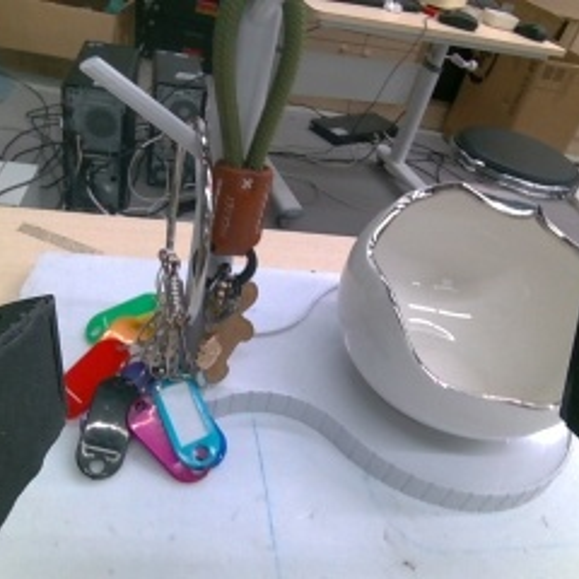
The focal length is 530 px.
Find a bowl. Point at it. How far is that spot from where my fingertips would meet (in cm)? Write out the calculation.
Where the fingertips would meet: pixel (305, 324), depth ≈ 11.4 cm
Bowl: pixel (469, 283), depth ≈ 31.2 cm
Ahead = object depth - fingertip depth = 31.2 - 11.4 = 19.8 cm
Right of the fingertips ≈ 11.5 cm
Down from the fingertips ≈ -1.1 cm
Straight-line distance = √(ahead² + right² + down²) = √(19.8² + 11.5² + (-1.1)²) = 22.9 cm
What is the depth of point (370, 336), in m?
0.25
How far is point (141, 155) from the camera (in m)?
1.58
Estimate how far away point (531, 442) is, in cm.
28.5
